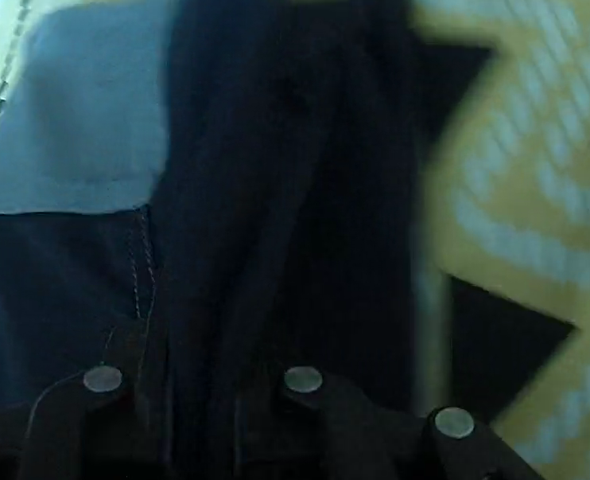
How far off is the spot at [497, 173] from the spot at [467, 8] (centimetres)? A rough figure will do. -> 5 cm
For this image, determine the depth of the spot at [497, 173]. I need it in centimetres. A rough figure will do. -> 11 cm
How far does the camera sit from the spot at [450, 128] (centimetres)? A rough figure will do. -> 12 cm
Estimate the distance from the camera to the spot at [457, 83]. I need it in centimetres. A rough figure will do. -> 12 cm
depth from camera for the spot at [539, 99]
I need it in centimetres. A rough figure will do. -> 11 cm
